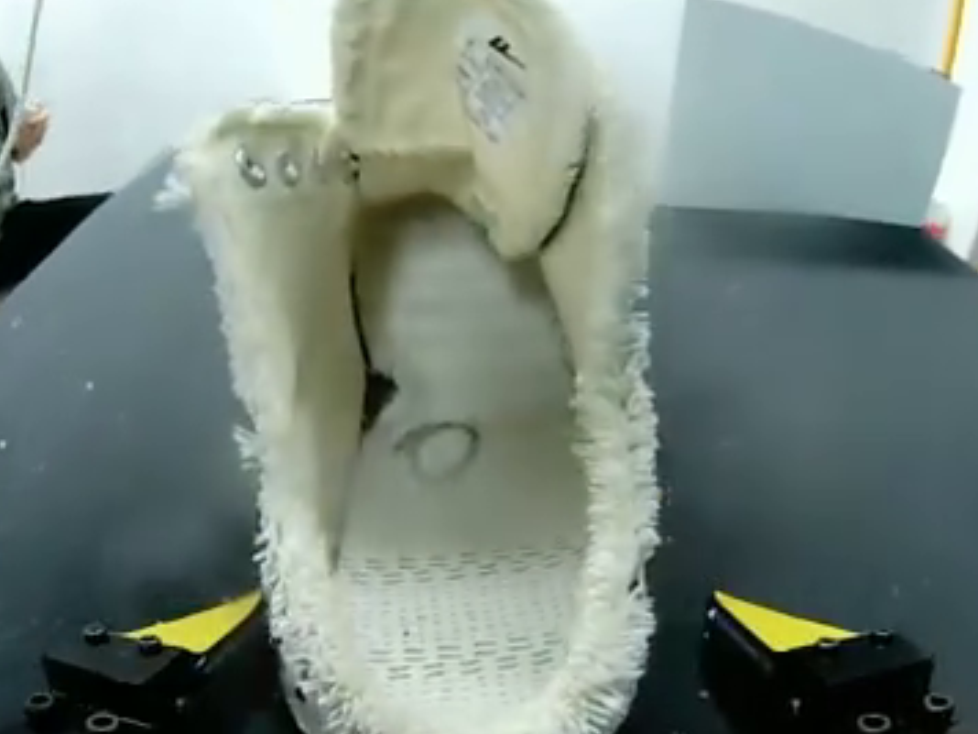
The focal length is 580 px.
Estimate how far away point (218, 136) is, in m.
0.111
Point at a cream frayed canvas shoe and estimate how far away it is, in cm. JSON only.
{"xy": [457, 177], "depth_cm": 18.3}
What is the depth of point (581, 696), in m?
0.076
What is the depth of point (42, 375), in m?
0.192
